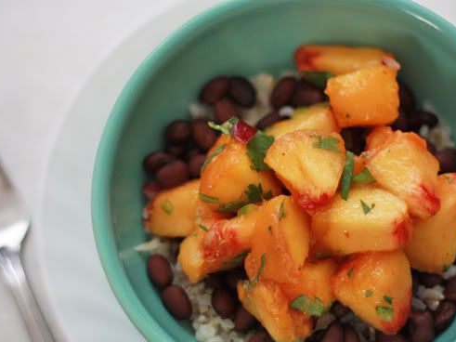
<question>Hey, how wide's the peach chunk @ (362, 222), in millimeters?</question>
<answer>That'd be about 20 mm.</answer>
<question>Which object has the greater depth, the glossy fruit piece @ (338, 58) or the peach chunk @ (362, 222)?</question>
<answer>The glossy fruit piece sits farther back.</answer>
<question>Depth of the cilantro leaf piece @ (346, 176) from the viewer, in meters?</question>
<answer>The cilantro leaf piece @ (346, 176) sits about 0.297 m away.</answer>
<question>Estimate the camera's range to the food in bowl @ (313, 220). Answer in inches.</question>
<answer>11.6 in from the camera.</answer>
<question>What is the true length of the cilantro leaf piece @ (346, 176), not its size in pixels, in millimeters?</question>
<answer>Looks like 15 mm.</answer>
